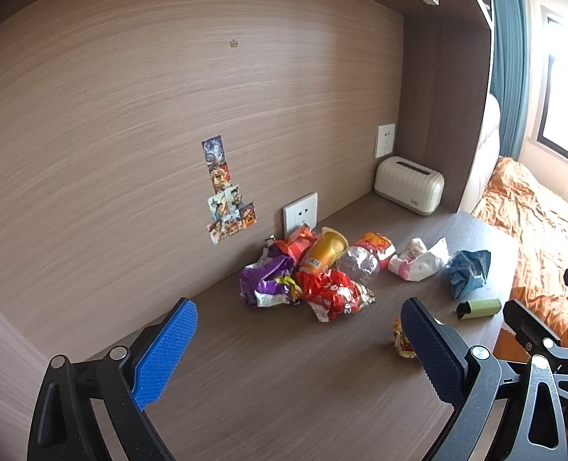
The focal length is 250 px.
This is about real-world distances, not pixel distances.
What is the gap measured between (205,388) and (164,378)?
0.267 metres

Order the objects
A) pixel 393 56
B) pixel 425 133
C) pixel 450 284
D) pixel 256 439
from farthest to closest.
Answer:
pixel 425 133, pixel 393 56, pixel 450 284, pixel 256 439

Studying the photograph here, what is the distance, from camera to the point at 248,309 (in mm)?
382

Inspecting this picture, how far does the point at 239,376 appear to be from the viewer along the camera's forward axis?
0.293 metres

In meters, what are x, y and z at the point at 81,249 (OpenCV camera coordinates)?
(-0.255, 0.023, 0.237)

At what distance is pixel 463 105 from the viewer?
41.9 cm

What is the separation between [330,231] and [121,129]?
36.7cm

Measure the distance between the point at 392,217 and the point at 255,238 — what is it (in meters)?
0.329

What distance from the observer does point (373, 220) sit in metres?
0.550

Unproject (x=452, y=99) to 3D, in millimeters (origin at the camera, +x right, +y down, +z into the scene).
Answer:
(397, -316, 435)

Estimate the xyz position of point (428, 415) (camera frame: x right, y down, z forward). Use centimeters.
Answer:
(18.3, 24.1, 21.6)

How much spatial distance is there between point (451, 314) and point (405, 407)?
0.185m

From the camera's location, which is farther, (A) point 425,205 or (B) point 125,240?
(A) point 425,205

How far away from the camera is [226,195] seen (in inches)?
14.31

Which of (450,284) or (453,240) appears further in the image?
(453,240)

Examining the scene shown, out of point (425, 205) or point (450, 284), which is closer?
point (450, 284)

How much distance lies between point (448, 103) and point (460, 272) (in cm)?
40.5

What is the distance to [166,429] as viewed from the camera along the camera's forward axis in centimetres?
22.4

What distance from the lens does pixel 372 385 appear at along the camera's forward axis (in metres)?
0.268

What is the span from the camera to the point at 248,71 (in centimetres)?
28.3

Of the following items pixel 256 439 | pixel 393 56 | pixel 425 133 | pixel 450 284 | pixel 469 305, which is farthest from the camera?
pixel 425 133

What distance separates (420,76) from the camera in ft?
1.540

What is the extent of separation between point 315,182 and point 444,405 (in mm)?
445
